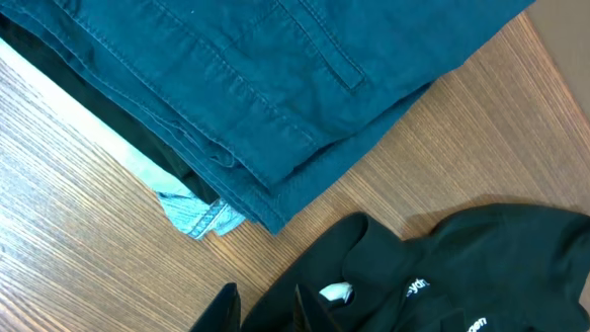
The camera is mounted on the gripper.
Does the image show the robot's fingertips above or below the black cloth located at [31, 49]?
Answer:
Below.
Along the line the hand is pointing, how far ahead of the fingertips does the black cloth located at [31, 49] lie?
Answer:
14.9 cm.
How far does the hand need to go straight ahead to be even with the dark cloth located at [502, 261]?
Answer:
21.3 cm.
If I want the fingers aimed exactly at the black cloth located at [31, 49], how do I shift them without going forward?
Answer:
Left 14.9 cm; up 5.8 cm.
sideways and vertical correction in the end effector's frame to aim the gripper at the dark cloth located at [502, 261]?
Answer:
Right 25.6 cm; down 16.3 cm.
